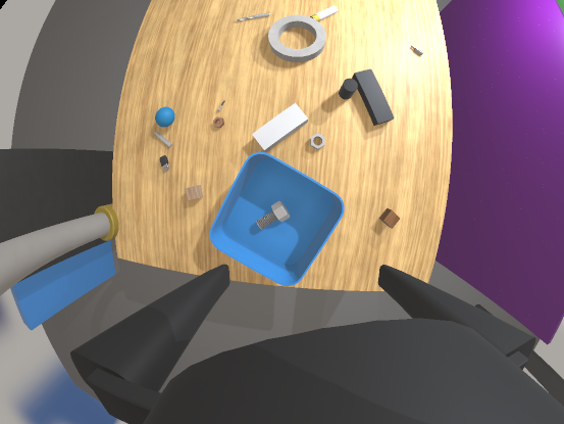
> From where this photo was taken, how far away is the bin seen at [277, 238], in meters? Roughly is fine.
0.43
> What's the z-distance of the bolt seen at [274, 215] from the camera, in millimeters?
401
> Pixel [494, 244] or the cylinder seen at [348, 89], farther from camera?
pixel [494, 244]
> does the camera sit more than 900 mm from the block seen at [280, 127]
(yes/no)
no
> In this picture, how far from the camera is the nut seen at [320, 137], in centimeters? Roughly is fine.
39
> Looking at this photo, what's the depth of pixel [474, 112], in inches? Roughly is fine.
18
